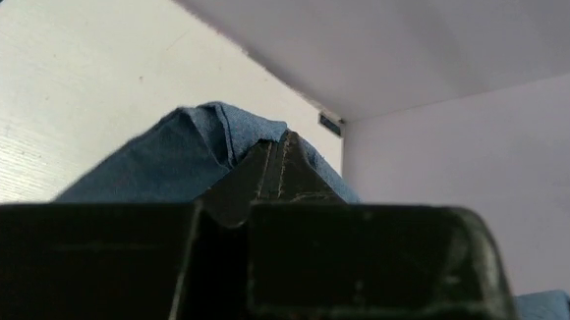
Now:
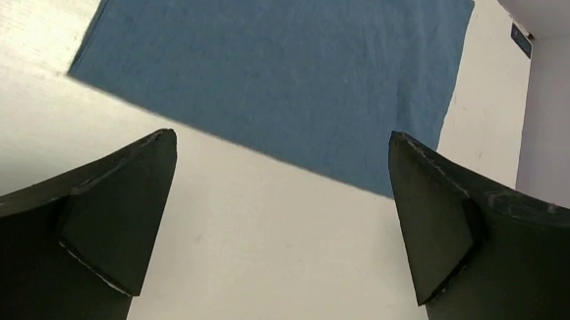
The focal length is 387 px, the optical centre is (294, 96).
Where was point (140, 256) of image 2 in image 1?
on the gripper
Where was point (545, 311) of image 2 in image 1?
on the gripper
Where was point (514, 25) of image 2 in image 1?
[322, 114]
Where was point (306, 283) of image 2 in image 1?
out of view
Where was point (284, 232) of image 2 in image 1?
hidden
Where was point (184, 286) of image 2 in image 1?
out of view
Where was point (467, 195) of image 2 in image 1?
on the gripper
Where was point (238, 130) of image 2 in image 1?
hidden
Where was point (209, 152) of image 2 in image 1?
hidden
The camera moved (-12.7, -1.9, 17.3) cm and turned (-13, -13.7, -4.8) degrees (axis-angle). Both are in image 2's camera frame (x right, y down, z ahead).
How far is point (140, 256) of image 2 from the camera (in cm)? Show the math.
Same point in image 1: it moves with the camera, so can't triangulate
Depth by eye ≈ 11.7 cm
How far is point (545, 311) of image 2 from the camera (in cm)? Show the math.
Same point in image 1: it moves with the camera, so can't triangulate
Depth by eye ≈ 6.0 cm
